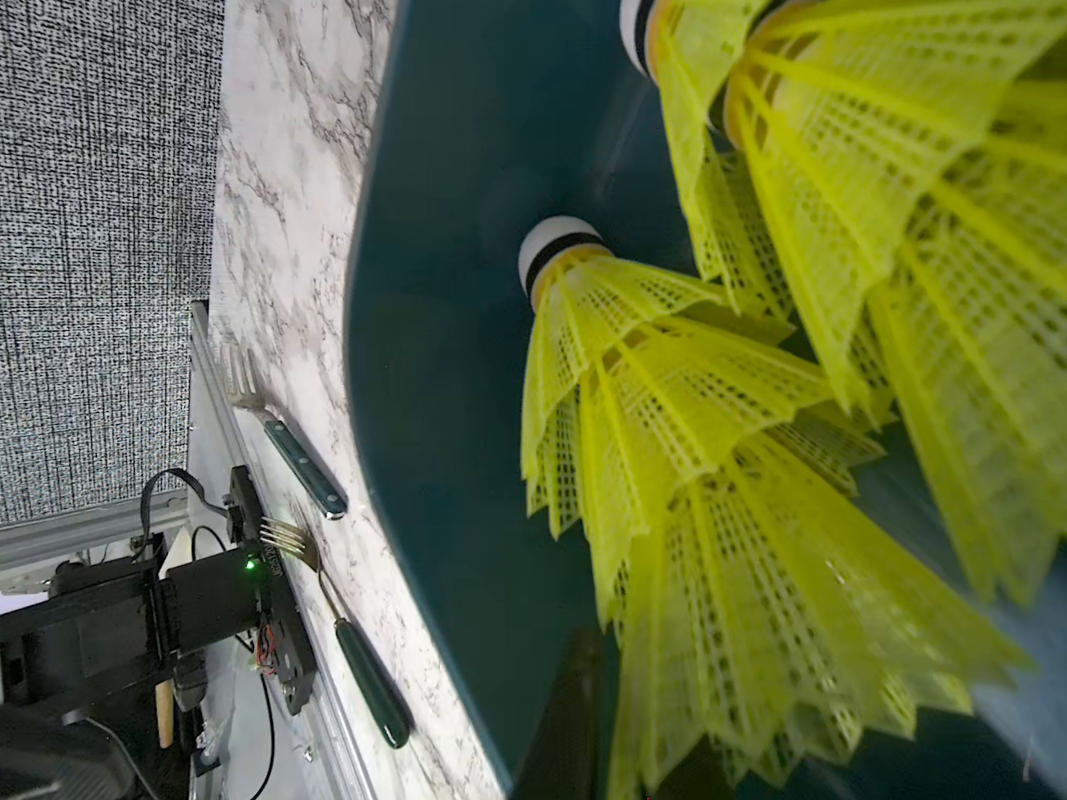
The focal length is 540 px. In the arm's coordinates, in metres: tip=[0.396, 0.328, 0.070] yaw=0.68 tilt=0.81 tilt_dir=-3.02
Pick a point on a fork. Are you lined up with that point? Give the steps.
Fork: at (282, 534)
Going straight down, the gripper lands at: (759, 556)
Gap right in the picture: about -0.376 m
Gap up in the picture: about -0.096 m (as if seen from straight overhead; perspective puts the point's pixel above the landing spot)
Picture right, in the arm's axes = (cos(yaw), sin(yaw)) = (cos(0.68), sin(0.68)) = (0.778, 0.629)
Picture up, in the arm's axes = (-sin(yaw), cos(yaw)) = (-0.629, 0.778)
Move = gap right * picture right + gap up * picture up = -0.376 * (0.778, 0.629) + (-0.096) * (-0.629, 0.778) = (-0.232, -0.311) m
New position = tip + move = (0.396, 0.328) + (-0.232, -0.311) = (0.164, 0.017) m
Distance to move = sqrt((-0.232)^2 + (-0.311)^2) = 0.388 m
Lined up (within 0.02 m)? 0.388 >= 0.02, so no
